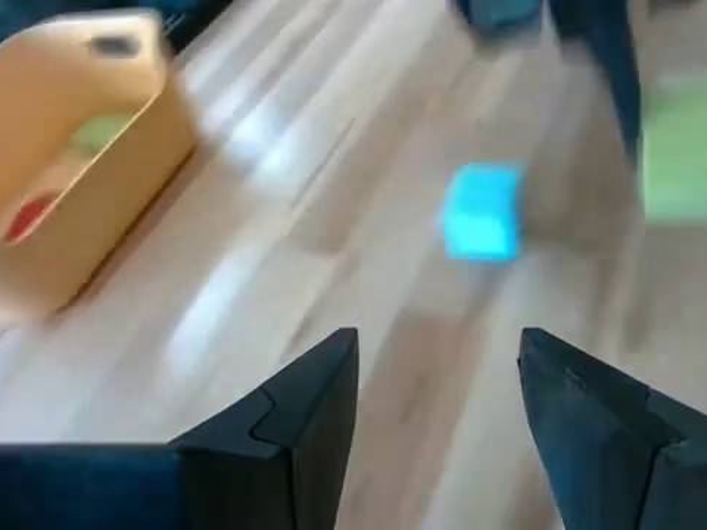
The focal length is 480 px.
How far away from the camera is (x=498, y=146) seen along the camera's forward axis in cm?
26.4

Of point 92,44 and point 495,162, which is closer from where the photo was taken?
point 495,162

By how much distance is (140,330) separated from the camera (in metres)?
0.263

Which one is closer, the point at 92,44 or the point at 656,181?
the point at 656,181

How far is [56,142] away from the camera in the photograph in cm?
39.1

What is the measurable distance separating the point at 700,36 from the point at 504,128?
5.30 inches

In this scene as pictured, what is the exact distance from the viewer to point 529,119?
0.269 m

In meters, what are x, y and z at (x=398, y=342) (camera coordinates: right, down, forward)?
(0.020, 0.034, 0.210)

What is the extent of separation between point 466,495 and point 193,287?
179 mm

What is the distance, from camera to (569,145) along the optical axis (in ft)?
0.814

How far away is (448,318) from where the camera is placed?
209 mm

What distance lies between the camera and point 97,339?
0.885 feet

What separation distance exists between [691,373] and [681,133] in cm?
8.7

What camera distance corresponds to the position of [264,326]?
0.785 ft

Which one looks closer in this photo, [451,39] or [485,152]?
[485,152]

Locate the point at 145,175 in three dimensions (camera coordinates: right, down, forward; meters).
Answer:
(-0.131, -0.056, 0.316)

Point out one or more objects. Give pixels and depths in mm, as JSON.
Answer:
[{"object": "small teal cube", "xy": [483, 211], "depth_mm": 201}]

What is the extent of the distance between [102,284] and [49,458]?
0.287 metres
